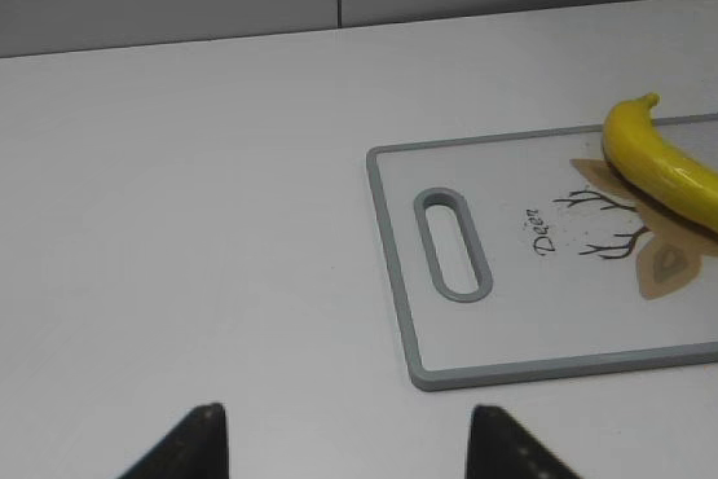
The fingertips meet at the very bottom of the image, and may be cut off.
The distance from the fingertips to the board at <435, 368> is 269 millimetres.
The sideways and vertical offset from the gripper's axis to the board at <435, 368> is 57 millimetres right and 109 millimetres down.
